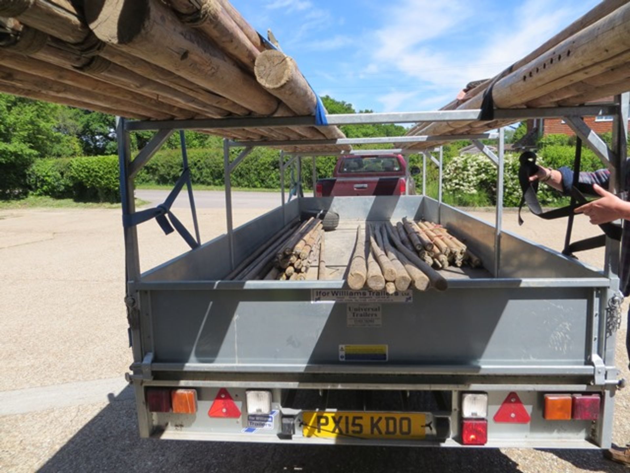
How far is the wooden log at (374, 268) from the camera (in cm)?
215.2
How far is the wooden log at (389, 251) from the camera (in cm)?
216.0
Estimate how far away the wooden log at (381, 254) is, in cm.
256.4
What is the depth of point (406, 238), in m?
5.539
